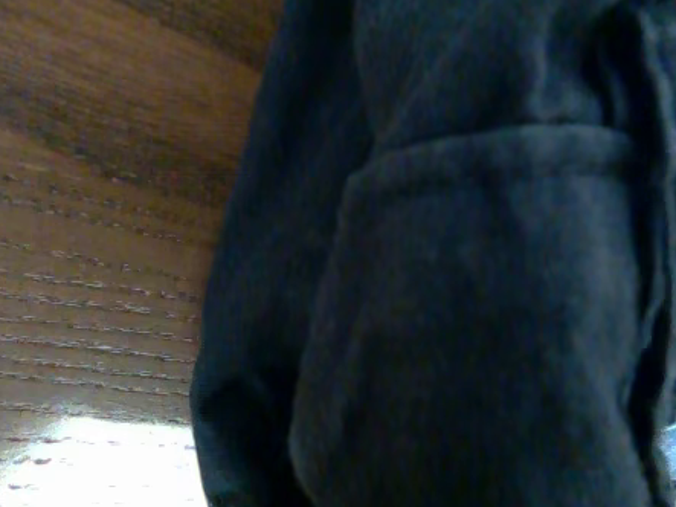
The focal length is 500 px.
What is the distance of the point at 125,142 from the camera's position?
6.4 centimetres

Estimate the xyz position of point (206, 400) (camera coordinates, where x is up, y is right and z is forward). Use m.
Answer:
(-0.023, -0.021, 0.079)

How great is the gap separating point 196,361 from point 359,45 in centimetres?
5.4

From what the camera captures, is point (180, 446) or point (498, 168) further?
point (180, 446)

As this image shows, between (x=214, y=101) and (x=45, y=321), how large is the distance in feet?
0.125

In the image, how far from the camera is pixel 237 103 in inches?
2.64

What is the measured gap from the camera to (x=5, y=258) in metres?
0.064

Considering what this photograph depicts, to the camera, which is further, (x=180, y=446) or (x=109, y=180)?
(x=180, y=446)

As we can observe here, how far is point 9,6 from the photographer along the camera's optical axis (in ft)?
0.178

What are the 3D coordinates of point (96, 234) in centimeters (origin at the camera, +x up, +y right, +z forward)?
(0.3, -3.2, 6.7)

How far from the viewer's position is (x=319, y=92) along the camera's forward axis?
70 millimetres

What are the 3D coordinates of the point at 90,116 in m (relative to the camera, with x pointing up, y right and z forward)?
(0.017, -0.030, 0.061)

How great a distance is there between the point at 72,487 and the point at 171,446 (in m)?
0.016

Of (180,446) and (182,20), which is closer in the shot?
(182,20)

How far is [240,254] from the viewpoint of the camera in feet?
0.245

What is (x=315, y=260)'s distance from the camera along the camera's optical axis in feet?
0.252

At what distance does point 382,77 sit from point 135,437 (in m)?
0.069

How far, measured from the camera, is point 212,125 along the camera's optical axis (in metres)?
0.067

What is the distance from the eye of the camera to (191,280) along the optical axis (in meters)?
0.075

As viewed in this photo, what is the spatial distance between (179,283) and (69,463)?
0.115ft

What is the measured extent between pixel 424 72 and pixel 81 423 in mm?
74
